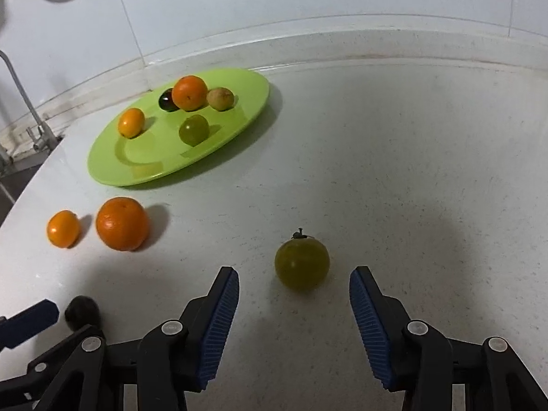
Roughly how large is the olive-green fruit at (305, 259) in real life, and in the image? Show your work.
True size: about 2.8 cm
Opposite edges: (282, 283), (322, 244)
Apparent size = sqrt((322 - 282)^2 + (283 - 244)^2) = 56 px
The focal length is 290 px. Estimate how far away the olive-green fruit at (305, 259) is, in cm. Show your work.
Depth = focal length * true size / apparent size = 290 * 2.8 / 56 = 14.5 cm
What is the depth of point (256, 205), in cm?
19.6
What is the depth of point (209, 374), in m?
0.069
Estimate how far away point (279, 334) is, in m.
0.133
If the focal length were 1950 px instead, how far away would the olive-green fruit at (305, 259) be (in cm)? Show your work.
Depth = focal length * true size / apparent size = 1950 * 2.8 / 56 = 97.5 cm
